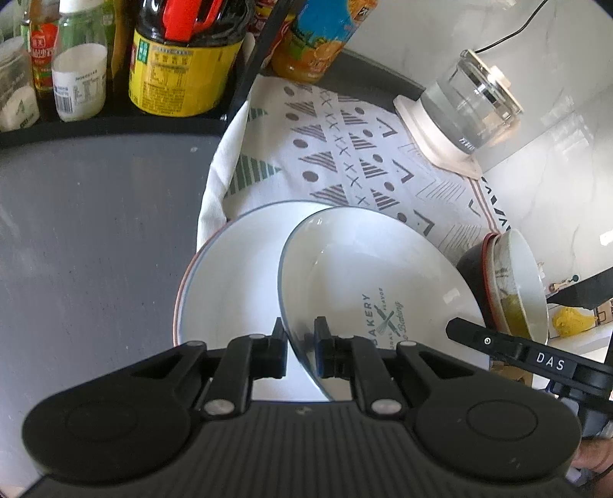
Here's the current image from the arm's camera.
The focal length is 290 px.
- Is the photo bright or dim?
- Fairly bright
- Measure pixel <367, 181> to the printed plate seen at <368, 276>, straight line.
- Roughly 180 mm
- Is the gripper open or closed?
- Closed on a plate's rim
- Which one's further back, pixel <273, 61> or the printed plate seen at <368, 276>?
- Pixel <273, 61>
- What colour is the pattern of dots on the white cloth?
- Grey
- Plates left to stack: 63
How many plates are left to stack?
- 63 plates
